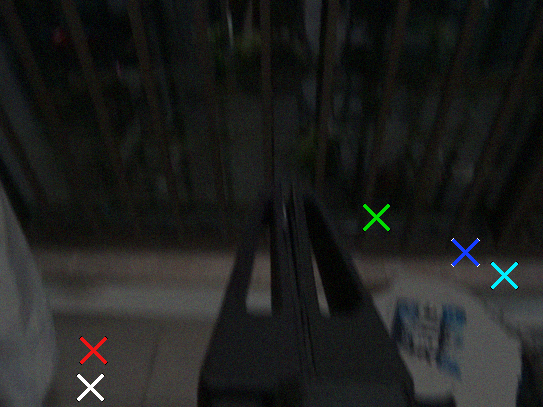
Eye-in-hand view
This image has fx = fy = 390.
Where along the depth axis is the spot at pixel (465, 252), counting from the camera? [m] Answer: 1.10
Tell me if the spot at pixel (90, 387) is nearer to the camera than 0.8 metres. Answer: No.
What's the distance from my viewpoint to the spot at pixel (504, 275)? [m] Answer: 1.06
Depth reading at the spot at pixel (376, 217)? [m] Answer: 1.12
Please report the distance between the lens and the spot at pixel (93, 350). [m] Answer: 1.17
